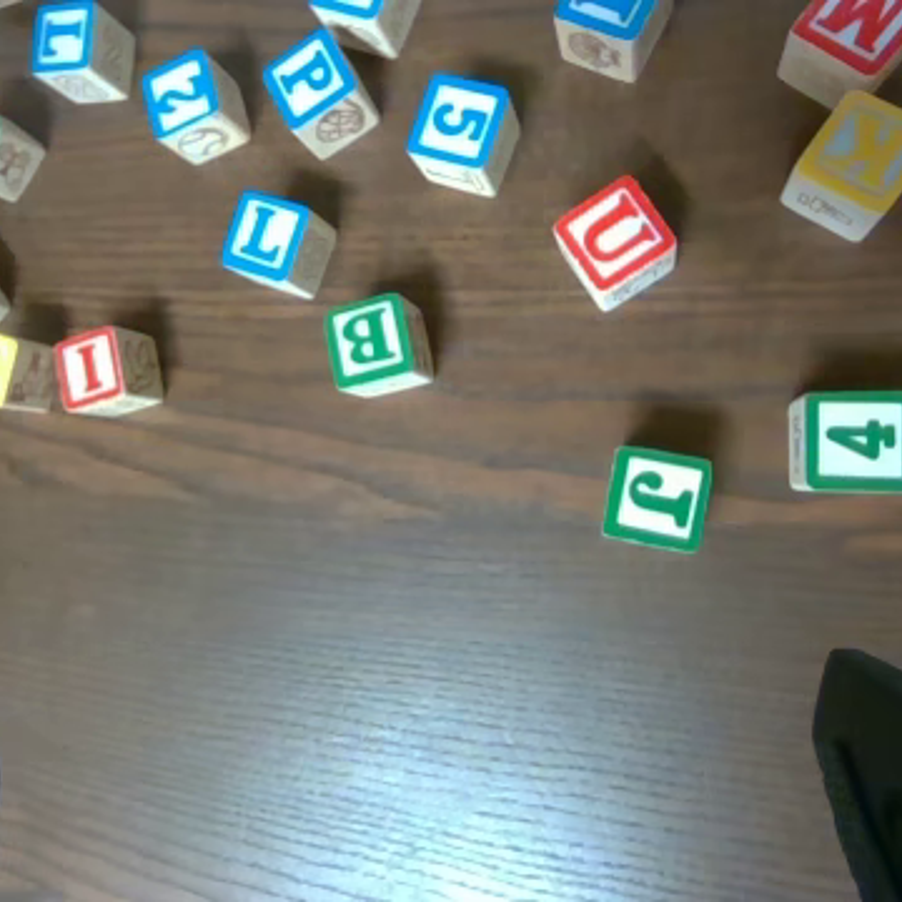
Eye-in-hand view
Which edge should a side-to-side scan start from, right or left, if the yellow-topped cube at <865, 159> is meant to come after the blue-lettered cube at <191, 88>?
Left.
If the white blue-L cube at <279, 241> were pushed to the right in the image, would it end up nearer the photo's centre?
Yes.
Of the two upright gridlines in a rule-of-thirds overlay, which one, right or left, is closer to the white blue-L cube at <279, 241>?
Left.
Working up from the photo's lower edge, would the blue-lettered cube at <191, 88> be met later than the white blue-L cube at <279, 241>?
Yes.
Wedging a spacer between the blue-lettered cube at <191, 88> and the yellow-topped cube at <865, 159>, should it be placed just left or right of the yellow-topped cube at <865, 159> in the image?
Left.
